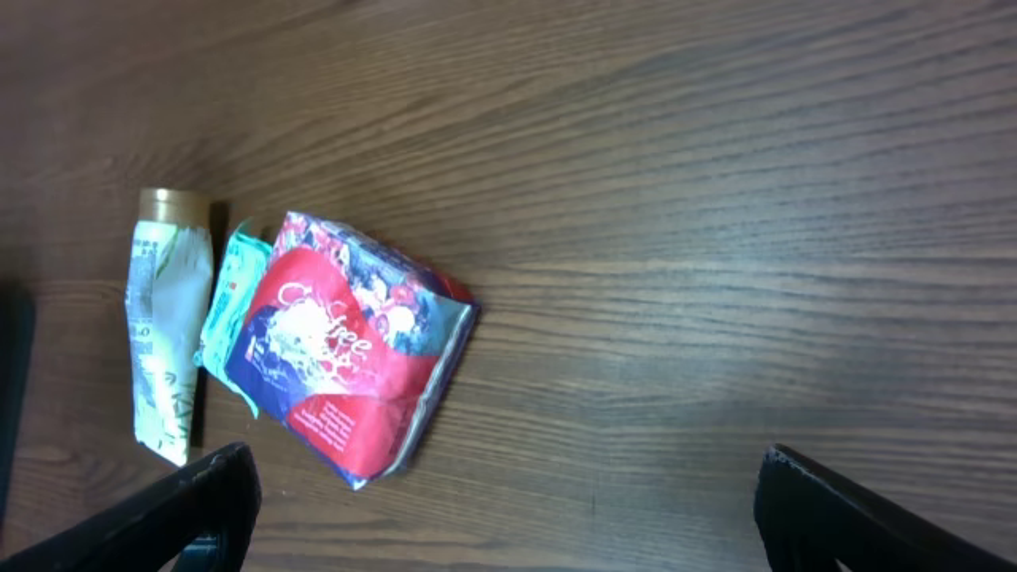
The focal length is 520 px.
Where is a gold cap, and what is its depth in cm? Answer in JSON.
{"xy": [178, 207], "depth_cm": 38.4}
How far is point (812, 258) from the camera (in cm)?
25.3
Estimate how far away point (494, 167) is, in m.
0.33
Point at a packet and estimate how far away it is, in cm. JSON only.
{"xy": [358, 323], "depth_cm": 28.6}
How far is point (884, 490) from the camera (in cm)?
23.1
